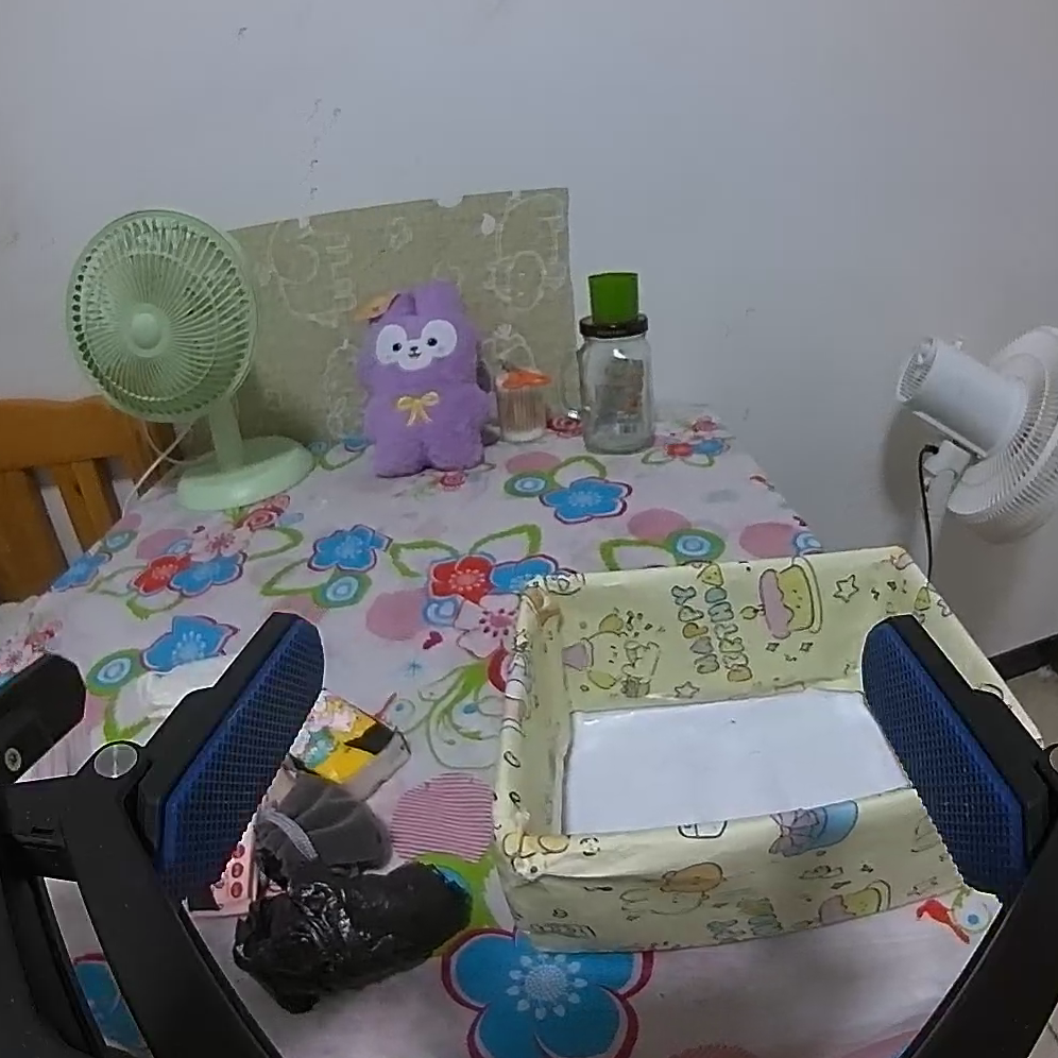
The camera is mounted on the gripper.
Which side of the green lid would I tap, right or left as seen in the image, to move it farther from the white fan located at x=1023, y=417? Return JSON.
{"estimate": "right"}
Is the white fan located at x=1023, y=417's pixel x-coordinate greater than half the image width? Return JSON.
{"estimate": "yes"}
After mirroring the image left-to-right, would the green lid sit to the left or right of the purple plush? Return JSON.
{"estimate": "left"}
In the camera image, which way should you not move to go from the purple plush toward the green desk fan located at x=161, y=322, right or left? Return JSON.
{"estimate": "right"}
